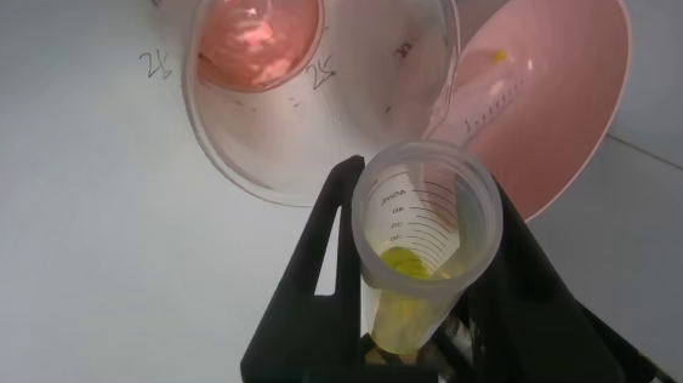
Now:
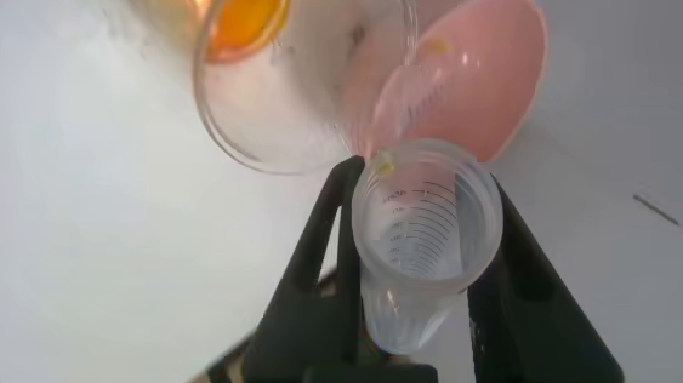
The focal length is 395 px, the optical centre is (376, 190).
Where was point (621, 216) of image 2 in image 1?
out of view
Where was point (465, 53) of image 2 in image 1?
[530, 58]
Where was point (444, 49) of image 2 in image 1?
[504, 55]
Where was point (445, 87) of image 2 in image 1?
[510, 98]
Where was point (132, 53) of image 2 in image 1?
[168, 90]
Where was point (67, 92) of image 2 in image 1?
[107, 135]
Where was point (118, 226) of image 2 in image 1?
[168, 270]
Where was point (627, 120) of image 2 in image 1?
out of view
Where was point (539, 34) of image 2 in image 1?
[619, 20]
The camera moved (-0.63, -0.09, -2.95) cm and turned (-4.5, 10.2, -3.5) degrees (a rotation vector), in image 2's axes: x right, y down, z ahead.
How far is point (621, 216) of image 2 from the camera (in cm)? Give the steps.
Same point in image 1: out of view, so can't triangulate
Estimated depth ≈ 41.2 cm
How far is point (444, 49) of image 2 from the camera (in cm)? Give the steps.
Same point in image 1: (504, 55)
Lens distortion: small
Without the rotation = (504, 55) rotated by (4.5, -10.2, 3.5) degrees = (441, 32)
Disparity in y = 32 − 49 = -17 px
Pixels from centre = 32 − 190 = -158 px
Depth = (focal length × move down − pixels from centre × move ahead) ÷ disparity = (395 × (-0.09) − (-158) × (-2.95)) ÷ (-17) = (-35.55 − 466.1) ÷ (-17) = -501.65 ÷ (-17) = 29.5 cm
